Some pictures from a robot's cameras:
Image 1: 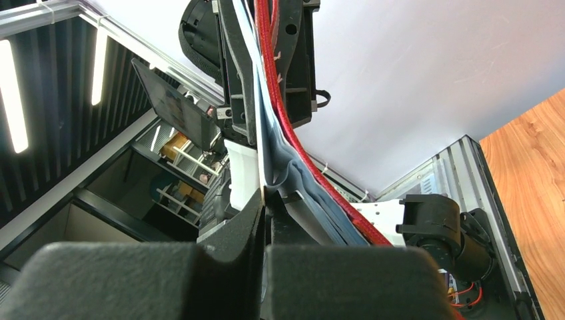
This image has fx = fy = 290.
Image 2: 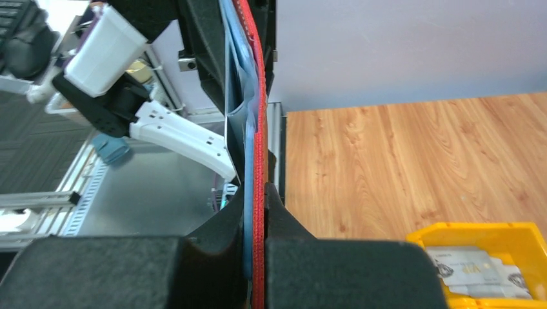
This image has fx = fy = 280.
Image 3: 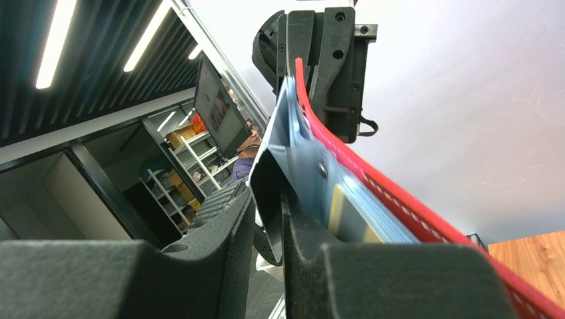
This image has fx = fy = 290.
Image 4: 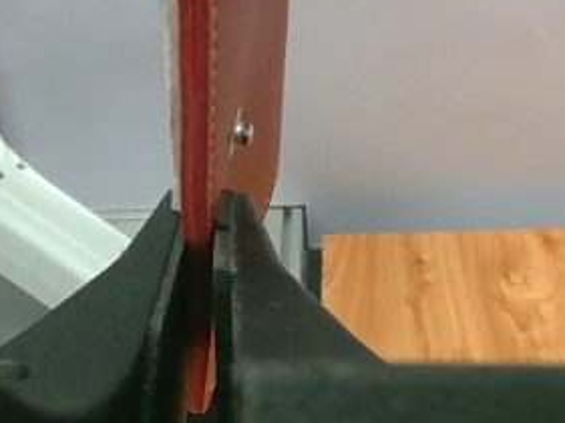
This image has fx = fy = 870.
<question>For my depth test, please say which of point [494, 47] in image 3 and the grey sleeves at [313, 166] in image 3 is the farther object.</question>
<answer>Point [494, 47] in image 3</answer>
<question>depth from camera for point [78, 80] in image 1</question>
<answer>3.0 m</answer>
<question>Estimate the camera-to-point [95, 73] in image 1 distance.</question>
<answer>3.1 m</answer>
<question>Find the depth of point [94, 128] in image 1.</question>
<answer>3.7 m</answer>
